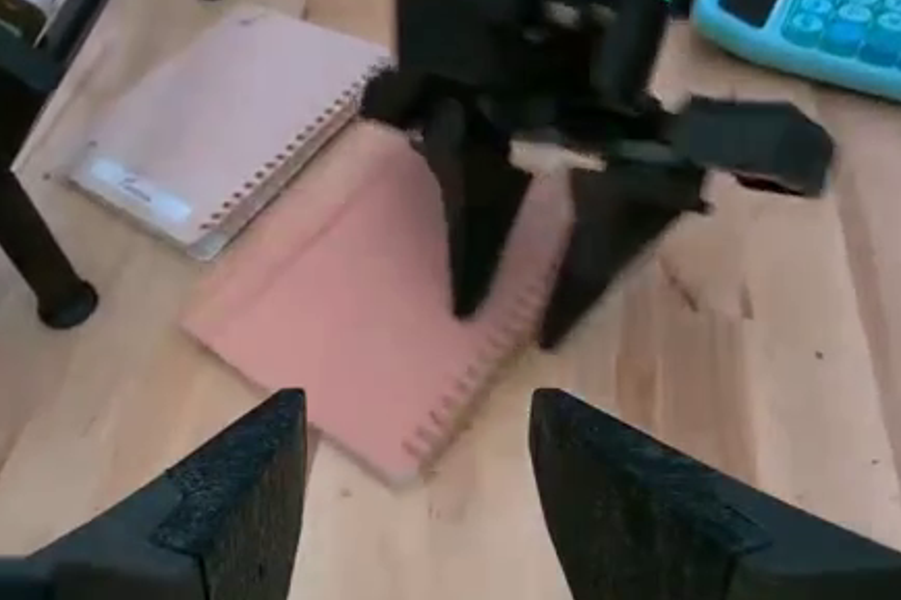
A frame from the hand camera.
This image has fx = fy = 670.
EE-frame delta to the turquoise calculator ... 11 inches to the right; 3 inches up; 11 inches forward
